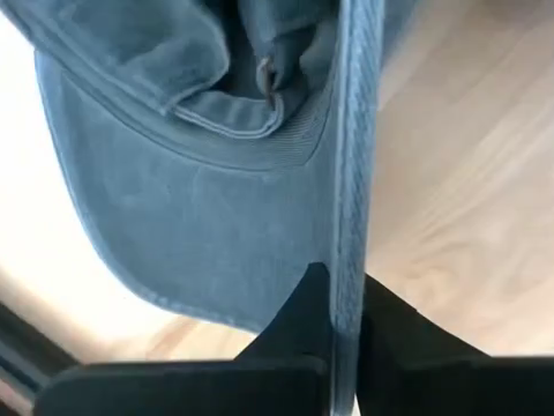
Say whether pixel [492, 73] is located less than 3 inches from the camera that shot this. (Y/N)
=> N
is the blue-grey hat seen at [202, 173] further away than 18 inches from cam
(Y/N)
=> N
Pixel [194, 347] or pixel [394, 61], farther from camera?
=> As for pixel [194, 347] and pixel [394, 61], the farther away is pixel [194, 347].
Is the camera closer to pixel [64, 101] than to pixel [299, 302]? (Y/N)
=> N
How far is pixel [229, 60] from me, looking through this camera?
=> Looking through the camera, pixel [229, 60] is about 6.4 inches away.
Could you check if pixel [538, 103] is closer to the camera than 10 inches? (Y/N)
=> Y
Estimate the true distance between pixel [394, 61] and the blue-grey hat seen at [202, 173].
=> Between pixel [394, 61] and the blue-grey hat seen at [202, 173], the distance is 4.1 inches.
